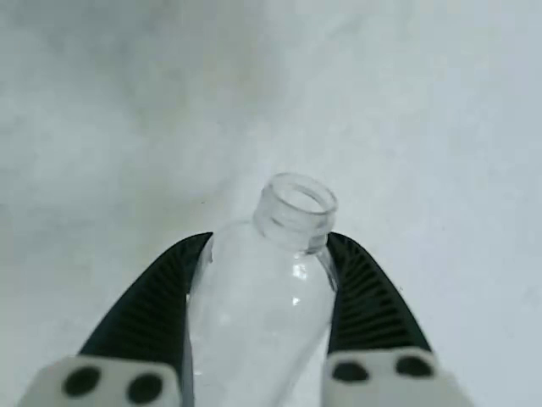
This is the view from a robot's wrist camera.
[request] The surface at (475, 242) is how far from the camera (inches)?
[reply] Close to 8.6 in.
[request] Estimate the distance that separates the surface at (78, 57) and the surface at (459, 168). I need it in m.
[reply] roughly 0.185 m
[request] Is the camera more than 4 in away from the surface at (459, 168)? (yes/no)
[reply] Yes
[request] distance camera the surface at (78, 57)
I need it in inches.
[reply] It's 5.9 in away.
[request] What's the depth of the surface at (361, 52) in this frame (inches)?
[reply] I'd estimate 6.8 in.
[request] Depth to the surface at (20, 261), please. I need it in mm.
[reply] Maybe 174 mm.
